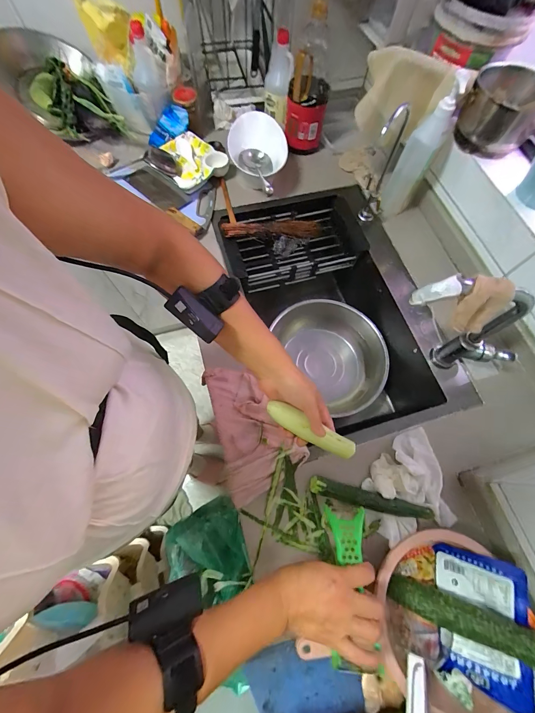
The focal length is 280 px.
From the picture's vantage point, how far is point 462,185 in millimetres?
700

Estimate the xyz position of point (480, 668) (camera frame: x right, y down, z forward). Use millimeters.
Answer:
(288, 421, 384)

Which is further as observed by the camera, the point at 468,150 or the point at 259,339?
the point at 468,150

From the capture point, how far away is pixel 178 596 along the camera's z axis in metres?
0.293

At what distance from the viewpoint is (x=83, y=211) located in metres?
0.231

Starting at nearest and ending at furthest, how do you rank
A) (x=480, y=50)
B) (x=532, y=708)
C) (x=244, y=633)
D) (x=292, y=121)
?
1. (x=244, y=633)
2. (x=532, y=708)
3. (x=480, y=50)
4. (x=292, y=121)

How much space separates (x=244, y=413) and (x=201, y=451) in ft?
2.647

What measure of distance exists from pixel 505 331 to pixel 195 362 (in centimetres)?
118.9

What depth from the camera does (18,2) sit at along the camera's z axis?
762 millimetres

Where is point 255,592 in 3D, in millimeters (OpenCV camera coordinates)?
(-13, 274, 330)

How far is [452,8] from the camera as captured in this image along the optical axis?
56.0 cm

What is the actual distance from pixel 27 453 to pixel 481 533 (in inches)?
26.98

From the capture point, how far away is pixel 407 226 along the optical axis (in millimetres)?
821

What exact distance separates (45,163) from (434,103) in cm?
80.0

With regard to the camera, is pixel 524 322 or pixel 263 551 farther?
pixel 524 322

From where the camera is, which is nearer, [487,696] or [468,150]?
[487,696]

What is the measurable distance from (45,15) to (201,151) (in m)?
0.542

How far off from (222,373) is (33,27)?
1.118 meters

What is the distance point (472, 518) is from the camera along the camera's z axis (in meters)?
0.526

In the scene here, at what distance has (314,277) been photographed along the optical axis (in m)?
0.794

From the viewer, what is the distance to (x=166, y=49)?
754 millimetres

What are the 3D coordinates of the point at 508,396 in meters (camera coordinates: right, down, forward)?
(0.541, 0.090, 0.638)

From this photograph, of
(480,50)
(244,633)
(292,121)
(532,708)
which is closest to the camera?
(244,633)
